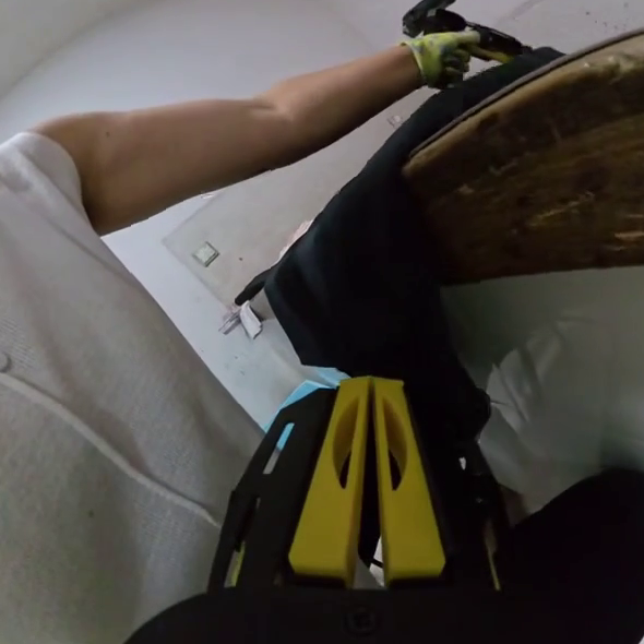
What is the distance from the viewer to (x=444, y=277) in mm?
177

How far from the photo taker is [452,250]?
0.508 feet

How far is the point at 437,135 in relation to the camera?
0.394 feet

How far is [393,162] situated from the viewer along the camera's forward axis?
14.9 cm

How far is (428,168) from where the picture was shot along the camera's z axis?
12.8cm

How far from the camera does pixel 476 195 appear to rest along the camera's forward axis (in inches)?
4.69

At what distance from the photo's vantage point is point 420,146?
0.135 metres

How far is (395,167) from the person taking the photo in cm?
14.8
